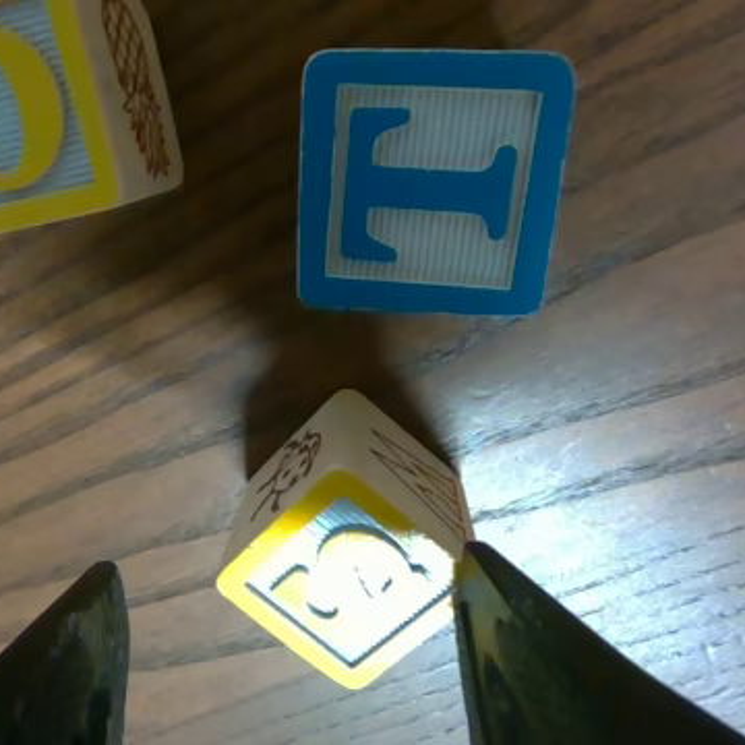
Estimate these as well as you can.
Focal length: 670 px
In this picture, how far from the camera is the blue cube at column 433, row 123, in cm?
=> 7.6 cm.
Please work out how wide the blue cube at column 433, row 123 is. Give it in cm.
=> 3.0 cm.
